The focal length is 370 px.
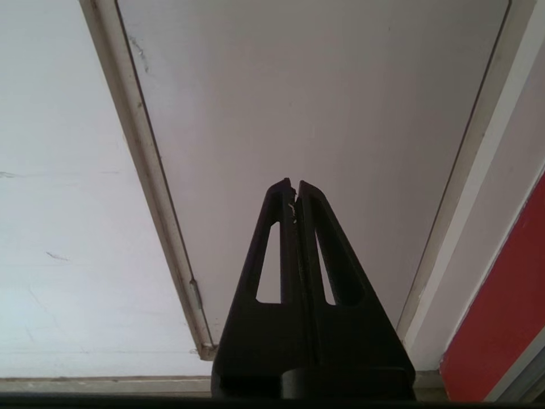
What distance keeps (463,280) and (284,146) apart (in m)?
0.498

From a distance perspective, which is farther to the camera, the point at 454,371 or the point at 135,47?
the point at 454,371

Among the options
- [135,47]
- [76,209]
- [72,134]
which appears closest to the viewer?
[135,47]

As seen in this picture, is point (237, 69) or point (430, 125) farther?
point (430, 125)

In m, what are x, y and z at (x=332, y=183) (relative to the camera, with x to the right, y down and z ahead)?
(0.106, -0.037, 0.658)

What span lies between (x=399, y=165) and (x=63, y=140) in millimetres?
544

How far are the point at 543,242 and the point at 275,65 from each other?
50.8 centimetres

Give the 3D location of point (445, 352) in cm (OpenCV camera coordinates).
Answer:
(45.4, 38.7, 97.0)

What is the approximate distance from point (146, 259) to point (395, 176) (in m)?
0.502

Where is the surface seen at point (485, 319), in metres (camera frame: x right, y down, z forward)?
(0.445, 0.240, 0.775)

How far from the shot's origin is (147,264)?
0.750 meters

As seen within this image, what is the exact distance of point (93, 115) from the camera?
1.736 ft

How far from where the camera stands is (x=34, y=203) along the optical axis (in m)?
0.639

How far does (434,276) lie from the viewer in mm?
812

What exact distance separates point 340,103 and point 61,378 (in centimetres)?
114.5

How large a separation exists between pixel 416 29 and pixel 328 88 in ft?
0.441

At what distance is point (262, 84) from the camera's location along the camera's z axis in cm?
53.6

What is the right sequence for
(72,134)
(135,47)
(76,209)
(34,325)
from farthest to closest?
(34,325) > (76,209) > (72,134) > (135,47)

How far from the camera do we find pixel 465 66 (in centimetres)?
52.6

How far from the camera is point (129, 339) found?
3.116ft

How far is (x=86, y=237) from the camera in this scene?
69.6 cm

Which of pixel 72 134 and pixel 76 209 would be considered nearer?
pixel 72 134

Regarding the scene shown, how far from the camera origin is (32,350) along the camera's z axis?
0.985m
